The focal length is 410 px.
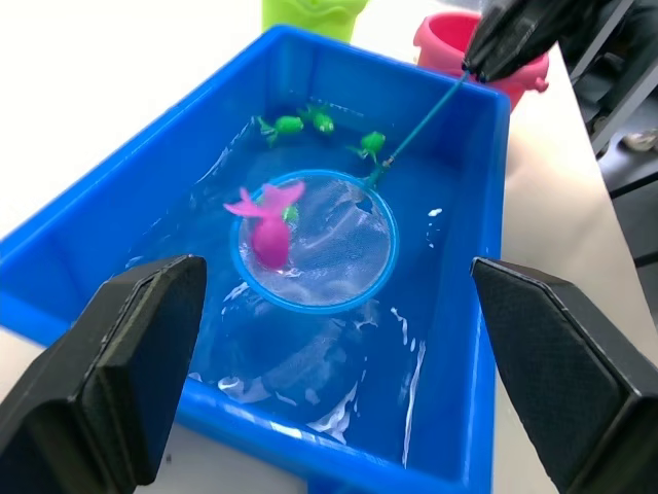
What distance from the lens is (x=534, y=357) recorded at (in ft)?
0.243

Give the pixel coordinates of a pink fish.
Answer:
(269,221)

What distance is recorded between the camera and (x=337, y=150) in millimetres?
329

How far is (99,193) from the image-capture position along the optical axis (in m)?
0.182

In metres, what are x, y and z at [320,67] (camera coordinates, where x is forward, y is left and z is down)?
(0.327, 0.005, -0.146)

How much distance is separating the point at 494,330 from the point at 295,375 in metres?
0.128

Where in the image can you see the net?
(315, 242)

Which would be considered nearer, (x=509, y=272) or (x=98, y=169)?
(x=509, y=272)

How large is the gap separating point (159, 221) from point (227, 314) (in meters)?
0.073

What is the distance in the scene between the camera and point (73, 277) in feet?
0.591

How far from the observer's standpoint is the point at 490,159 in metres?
0.249

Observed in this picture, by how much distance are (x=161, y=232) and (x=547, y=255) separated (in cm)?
29.1

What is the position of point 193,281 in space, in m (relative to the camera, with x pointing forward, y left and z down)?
(0.091, 0.030, 0.008)

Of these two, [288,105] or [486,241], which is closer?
[486,241]

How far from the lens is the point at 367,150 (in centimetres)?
32.8

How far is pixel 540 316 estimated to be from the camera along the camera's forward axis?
0.237ft

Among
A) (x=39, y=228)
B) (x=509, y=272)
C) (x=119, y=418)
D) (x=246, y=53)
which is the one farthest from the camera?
(x=246, y=53)

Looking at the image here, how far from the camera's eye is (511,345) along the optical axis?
83mm

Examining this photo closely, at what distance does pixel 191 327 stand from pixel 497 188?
19.2 cm
